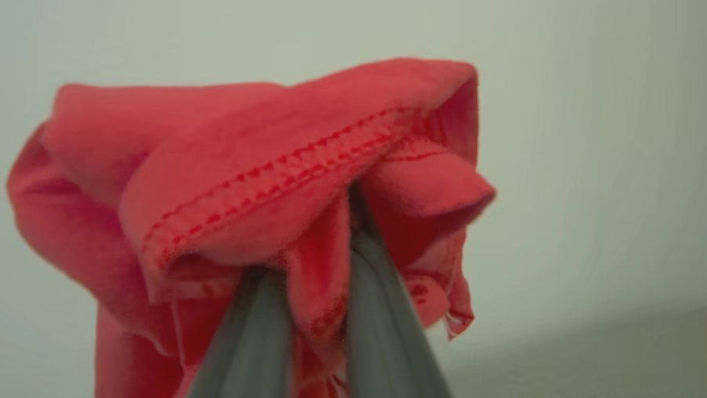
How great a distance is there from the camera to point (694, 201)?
2.649 ft

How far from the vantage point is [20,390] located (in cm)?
51.5

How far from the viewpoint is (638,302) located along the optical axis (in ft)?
2.717

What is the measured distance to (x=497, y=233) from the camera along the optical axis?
0.681 metres

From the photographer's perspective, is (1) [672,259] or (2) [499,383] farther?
(1) [672,259]

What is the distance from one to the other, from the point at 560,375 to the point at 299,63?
50.6 cm

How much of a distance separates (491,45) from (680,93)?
399mm

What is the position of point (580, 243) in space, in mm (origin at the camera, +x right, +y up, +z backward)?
(396, -76, -744)

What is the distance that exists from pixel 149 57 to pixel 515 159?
0.556 metres

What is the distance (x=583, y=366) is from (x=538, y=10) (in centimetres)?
48.9

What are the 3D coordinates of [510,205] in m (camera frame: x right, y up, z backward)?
(0.253, -0.008, -0.672)

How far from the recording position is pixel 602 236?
29.74 inches

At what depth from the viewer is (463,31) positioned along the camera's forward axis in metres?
0.552

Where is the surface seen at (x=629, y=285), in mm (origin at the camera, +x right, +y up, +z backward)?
(519, -161, -812)

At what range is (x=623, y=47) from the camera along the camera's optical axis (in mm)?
662

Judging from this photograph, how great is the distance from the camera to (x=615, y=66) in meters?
0.667

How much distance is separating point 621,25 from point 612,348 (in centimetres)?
48.5

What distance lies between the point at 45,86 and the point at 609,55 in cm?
82.5

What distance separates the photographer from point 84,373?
539 millimetres
